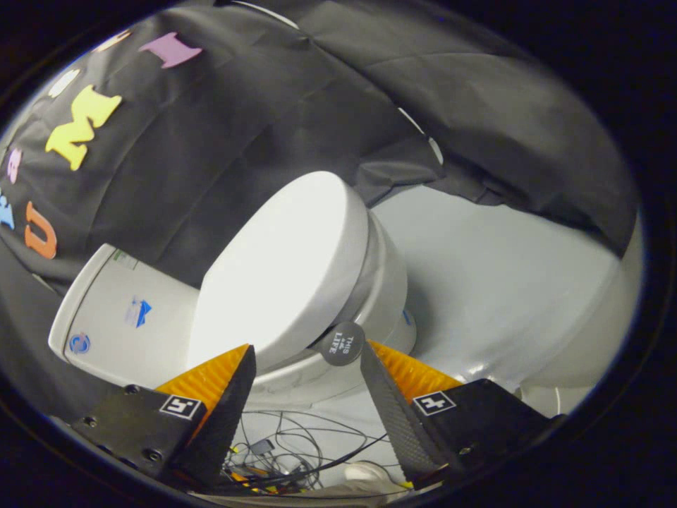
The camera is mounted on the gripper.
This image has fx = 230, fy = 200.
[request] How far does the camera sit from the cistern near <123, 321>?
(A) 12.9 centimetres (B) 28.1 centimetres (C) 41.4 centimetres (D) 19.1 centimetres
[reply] B
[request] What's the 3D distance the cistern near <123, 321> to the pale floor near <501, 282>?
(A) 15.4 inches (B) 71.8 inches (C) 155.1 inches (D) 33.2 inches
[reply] D
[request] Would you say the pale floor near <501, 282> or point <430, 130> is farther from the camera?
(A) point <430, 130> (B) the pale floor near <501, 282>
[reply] A
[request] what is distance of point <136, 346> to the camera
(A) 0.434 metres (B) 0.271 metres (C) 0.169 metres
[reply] B
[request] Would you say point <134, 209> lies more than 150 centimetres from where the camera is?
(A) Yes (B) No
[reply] B
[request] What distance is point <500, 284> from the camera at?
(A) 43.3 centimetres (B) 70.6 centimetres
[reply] A
